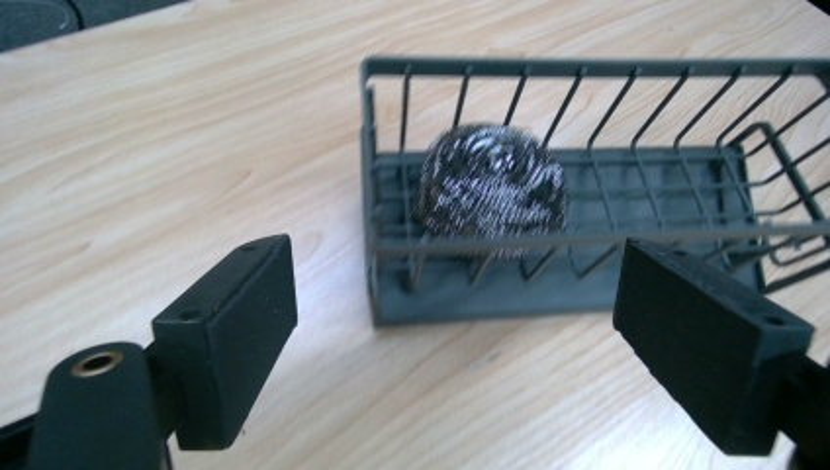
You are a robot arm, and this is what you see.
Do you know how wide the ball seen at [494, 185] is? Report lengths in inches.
2.4
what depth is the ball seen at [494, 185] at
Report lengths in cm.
18.1
